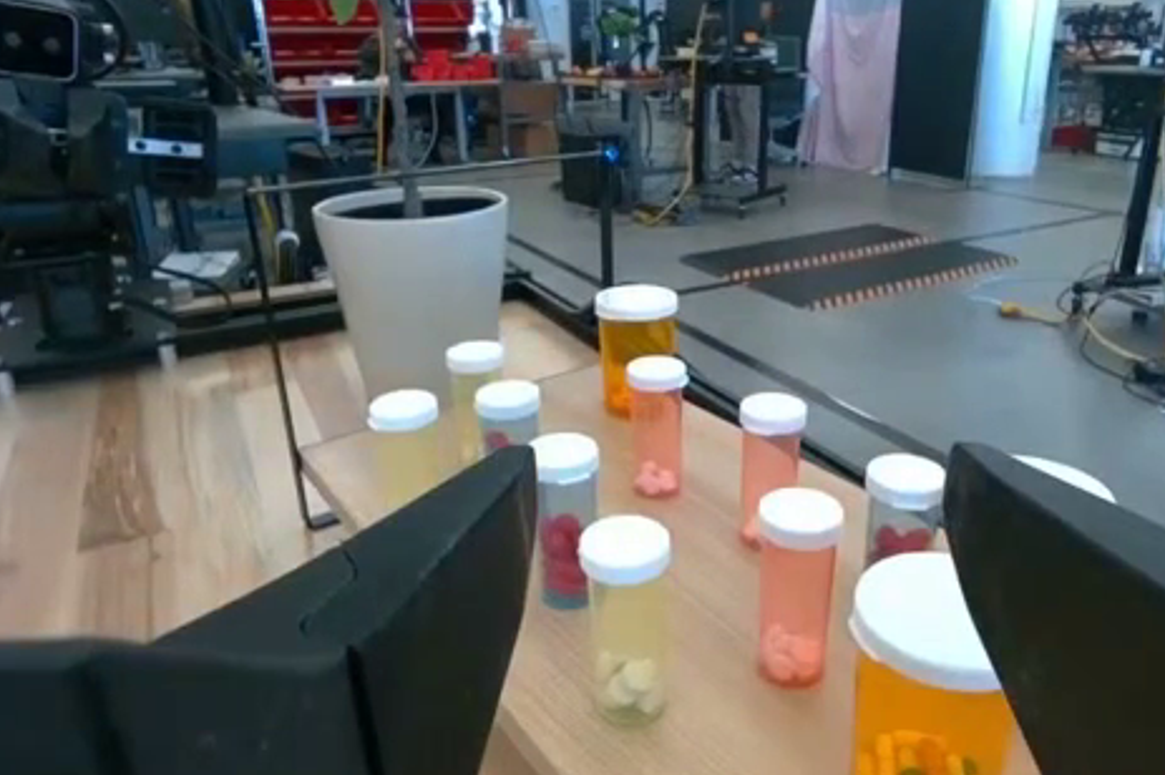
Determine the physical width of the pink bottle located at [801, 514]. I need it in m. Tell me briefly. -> That'd be about 0.022 meters.
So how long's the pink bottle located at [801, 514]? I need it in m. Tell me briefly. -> Estimated 0.063 meters.
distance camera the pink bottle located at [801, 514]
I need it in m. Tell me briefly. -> Somewhere near 0.254 meters.
